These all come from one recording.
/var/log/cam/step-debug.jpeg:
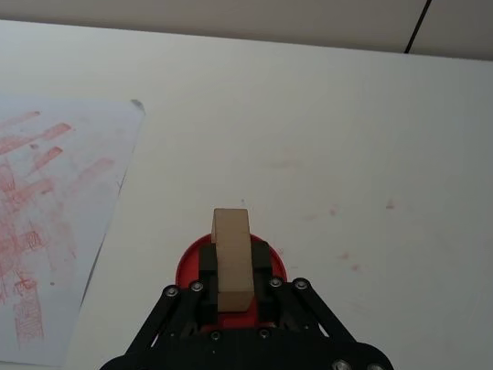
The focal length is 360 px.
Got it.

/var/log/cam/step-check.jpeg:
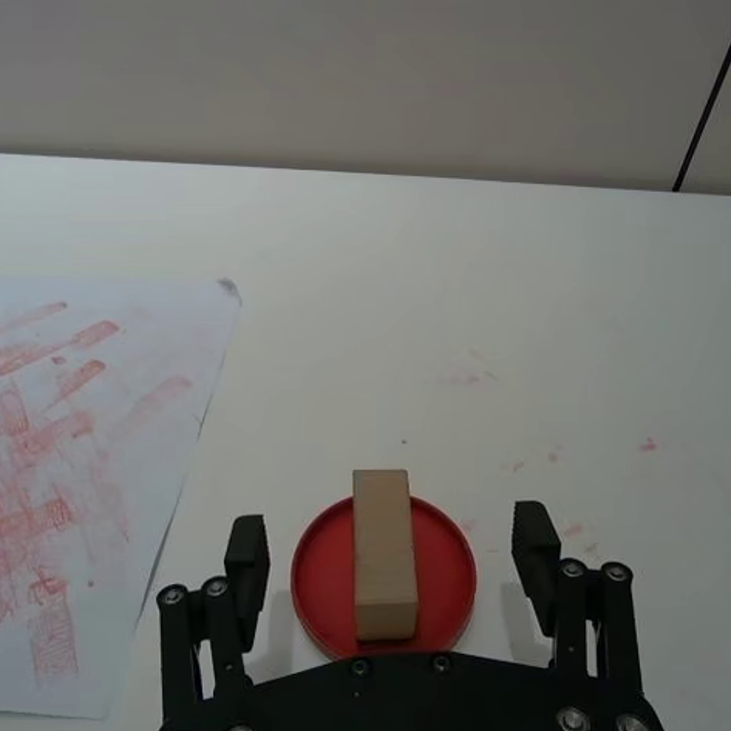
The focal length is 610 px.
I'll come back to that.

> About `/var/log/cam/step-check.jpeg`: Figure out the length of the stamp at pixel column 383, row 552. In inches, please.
The actual length of the stamp at pixel column 383, row 552 is close to 2.2 inches.
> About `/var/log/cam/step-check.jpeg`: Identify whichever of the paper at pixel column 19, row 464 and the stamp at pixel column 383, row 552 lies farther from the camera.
From the camera's viewpoint, the farther of the paper at pixel column 19, row 464 and the stamp at pixel column 383, row 552 is the paper.
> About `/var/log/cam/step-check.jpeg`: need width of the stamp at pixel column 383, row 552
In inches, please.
The stamp at pixel column 383, row 552 is approximately 0.8 inches in width.
